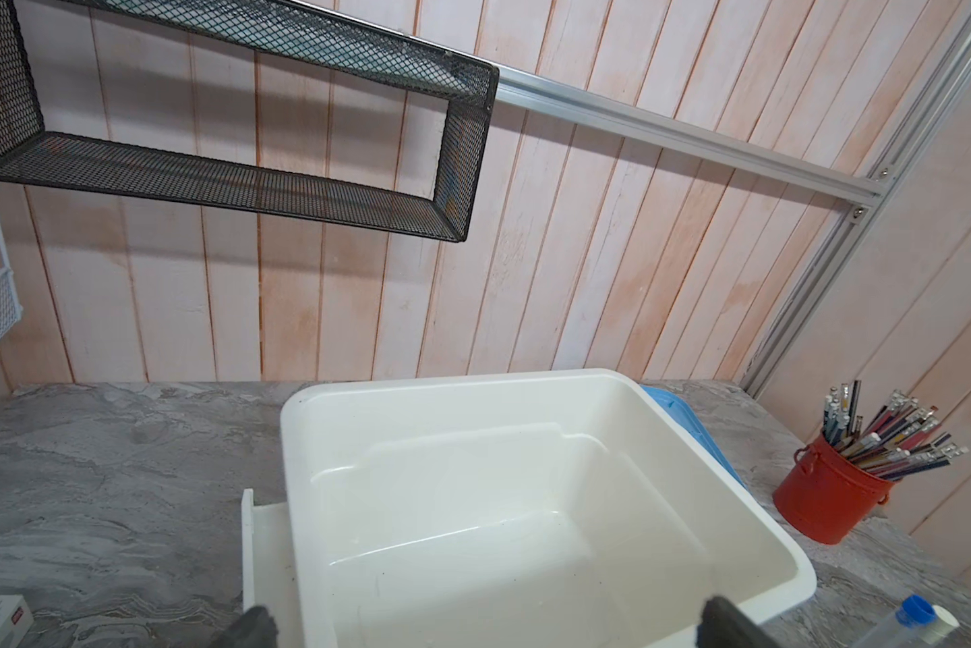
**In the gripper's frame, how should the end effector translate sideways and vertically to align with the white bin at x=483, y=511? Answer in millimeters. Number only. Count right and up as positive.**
1, -247

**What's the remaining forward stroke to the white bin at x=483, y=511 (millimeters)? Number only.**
296

